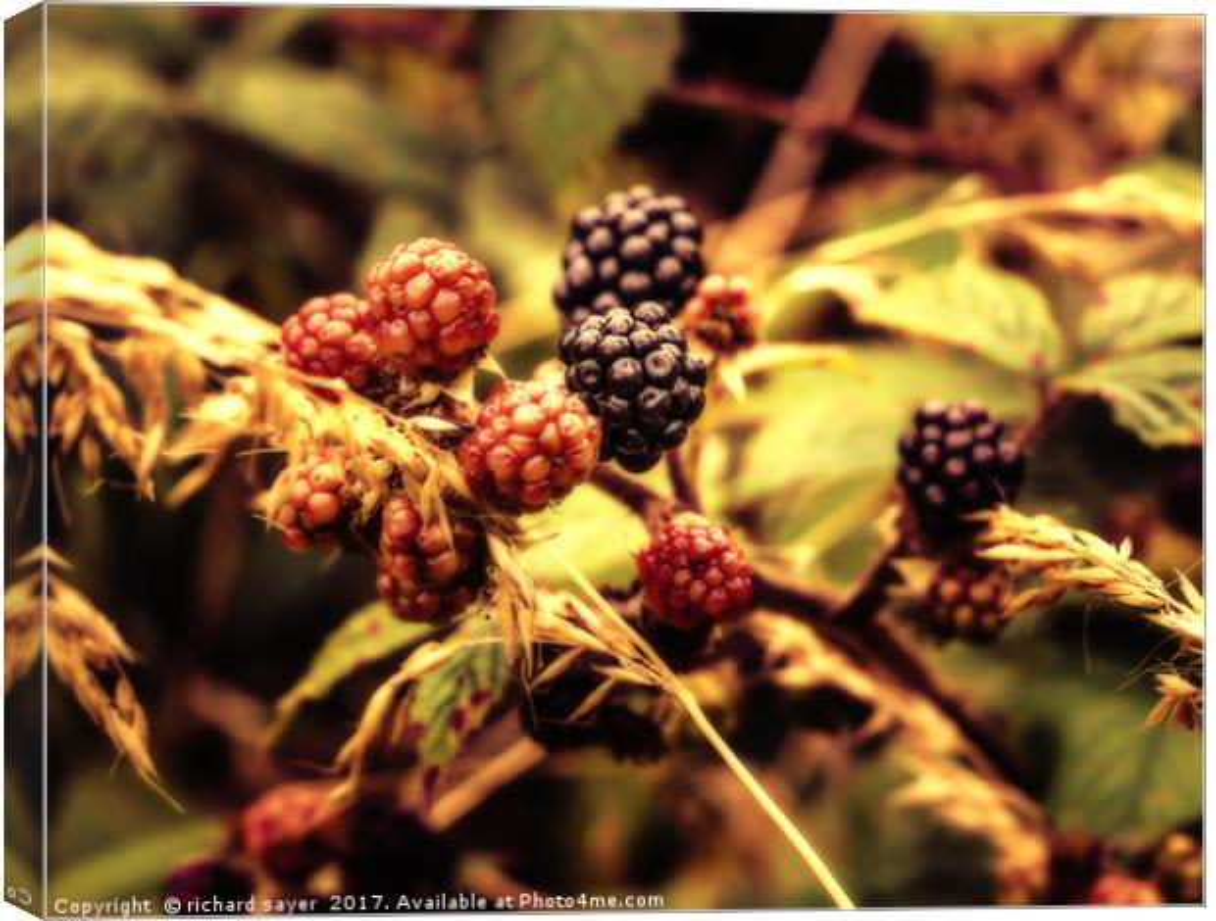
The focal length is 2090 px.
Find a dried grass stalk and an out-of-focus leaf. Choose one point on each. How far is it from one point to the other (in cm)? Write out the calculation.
Dried grass stalk: pixel (922, 753), depth ≈ 31.6 cm
Out-of-focus leaf: pixel (1091, 733), depth ≈ 31.4 cm
Offset in the image plane ≈ 2.5 cm
Depth offset = 31.6 - 31.4 = 0.2 cm
Total distance = √(offset in the image plane² + depth offset²) = √(2.5² + 0.2²) = 2.5 cm
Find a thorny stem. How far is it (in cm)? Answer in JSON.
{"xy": [844, 626], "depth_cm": 29.5}
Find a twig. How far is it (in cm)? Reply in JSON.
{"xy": [848, 128], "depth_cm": 36.6}
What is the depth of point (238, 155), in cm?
33.9
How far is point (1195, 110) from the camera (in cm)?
33.7
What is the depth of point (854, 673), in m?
0.299
